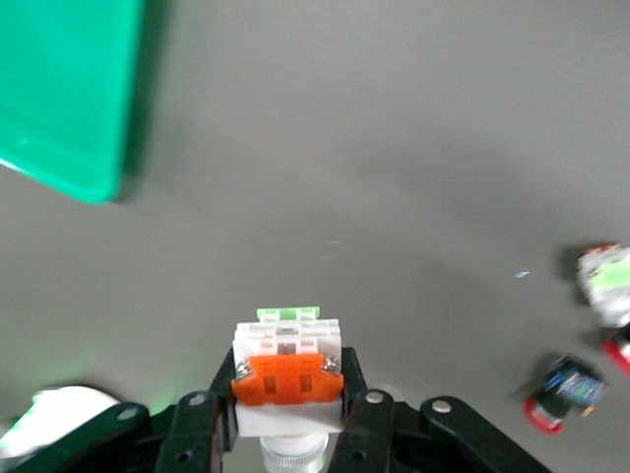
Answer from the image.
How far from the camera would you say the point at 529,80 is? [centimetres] 27 centimetres
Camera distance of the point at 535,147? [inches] 12 inches
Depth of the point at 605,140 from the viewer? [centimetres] 28 centimetres
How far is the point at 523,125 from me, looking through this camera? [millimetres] 288 millimetres
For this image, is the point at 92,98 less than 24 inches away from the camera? yep
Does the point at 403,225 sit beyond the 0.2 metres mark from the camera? yep
